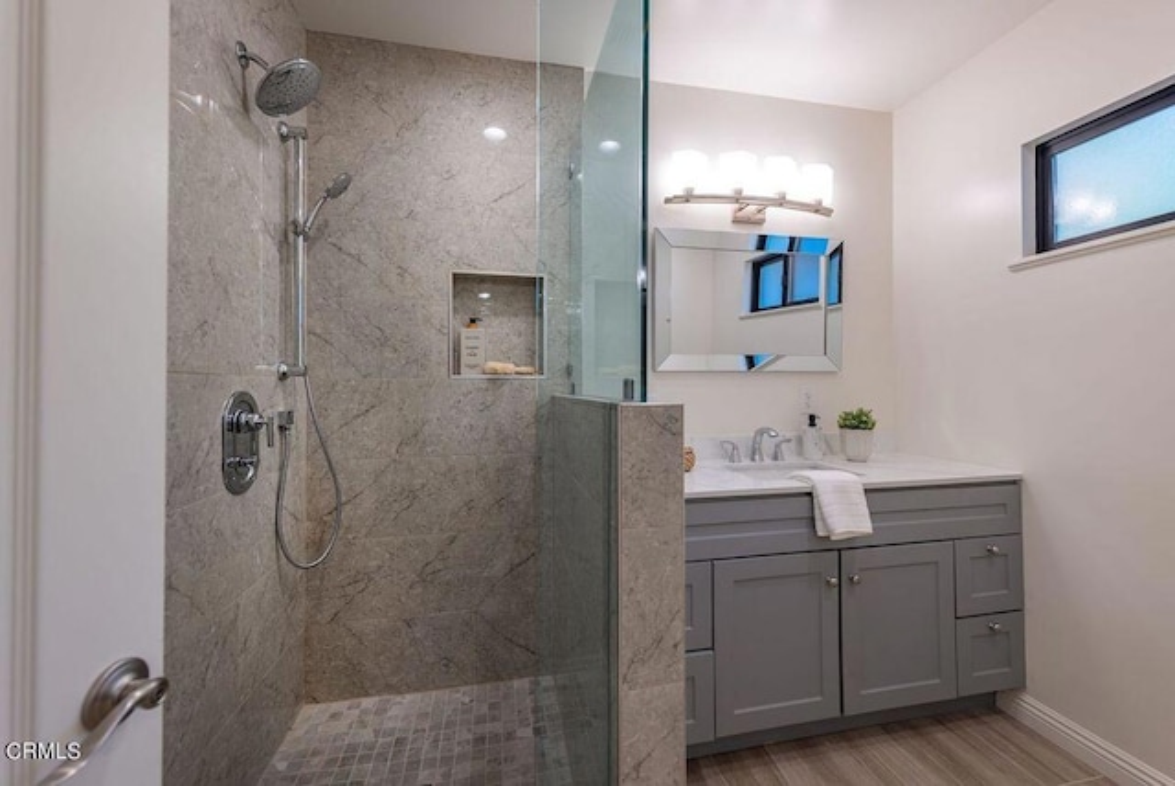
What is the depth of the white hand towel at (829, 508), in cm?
164.6
